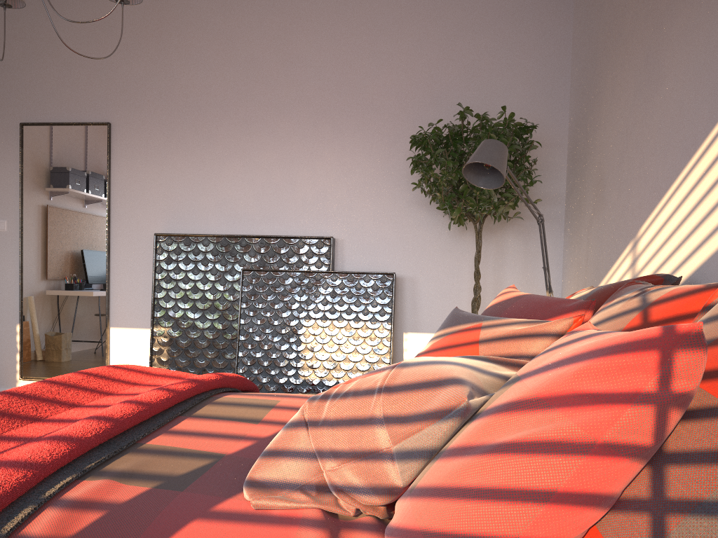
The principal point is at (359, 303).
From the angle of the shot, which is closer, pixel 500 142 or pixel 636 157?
pixel 636 157

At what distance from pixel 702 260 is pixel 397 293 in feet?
7.98

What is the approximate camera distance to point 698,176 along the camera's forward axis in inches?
75.1

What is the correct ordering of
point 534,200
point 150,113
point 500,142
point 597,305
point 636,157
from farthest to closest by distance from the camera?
point 150,113
point 534,200
point 500,142
point 636,157
point 597,305

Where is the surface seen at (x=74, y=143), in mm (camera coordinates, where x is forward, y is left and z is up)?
(4402, 2016, 1135)

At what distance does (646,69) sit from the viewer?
244 centimetres

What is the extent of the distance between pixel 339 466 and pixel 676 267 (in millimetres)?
1427

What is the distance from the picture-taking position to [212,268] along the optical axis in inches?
166

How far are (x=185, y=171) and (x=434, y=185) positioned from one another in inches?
71.8

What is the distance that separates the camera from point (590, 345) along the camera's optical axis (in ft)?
2.99

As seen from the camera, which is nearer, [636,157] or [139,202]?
[636,157]

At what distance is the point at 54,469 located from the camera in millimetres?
1323

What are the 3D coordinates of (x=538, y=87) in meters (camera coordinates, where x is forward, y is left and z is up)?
(3.98, -1.15, 1.39)

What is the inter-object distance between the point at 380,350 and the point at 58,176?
2623 mm

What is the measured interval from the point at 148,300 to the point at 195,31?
74.4 inches

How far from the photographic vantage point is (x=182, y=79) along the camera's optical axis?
14.1 ft

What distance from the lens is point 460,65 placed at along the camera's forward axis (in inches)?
159

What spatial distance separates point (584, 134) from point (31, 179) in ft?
12.3

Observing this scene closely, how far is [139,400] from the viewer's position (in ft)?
5.69

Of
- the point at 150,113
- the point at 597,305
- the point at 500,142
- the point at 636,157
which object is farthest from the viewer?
the point at 150,113

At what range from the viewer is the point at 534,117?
399cm

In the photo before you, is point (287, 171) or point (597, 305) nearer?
point (597, 305)

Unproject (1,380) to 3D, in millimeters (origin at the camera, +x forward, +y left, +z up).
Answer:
(4575, 2632, -572)
